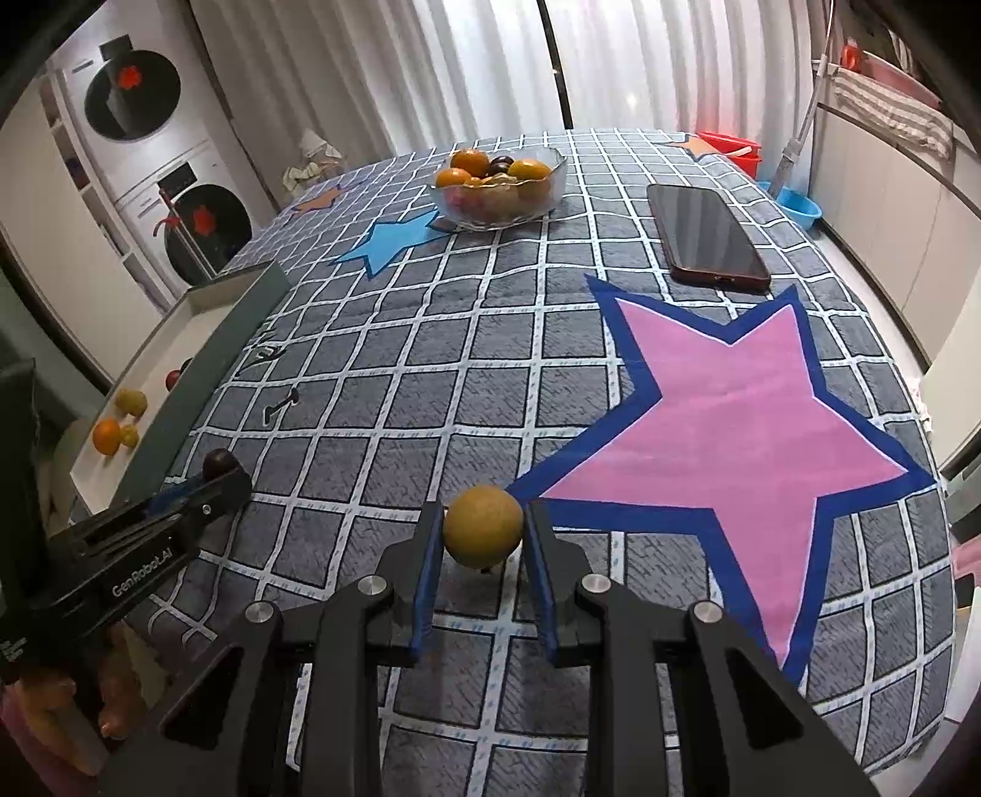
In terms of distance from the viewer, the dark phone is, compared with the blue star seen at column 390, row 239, closer.
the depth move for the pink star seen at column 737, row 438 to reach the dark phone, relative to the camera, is farther
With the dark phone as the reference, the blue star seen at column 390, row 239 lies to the left in the picture.
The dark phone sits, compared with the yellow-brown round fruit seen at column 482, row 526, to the right in the photo.
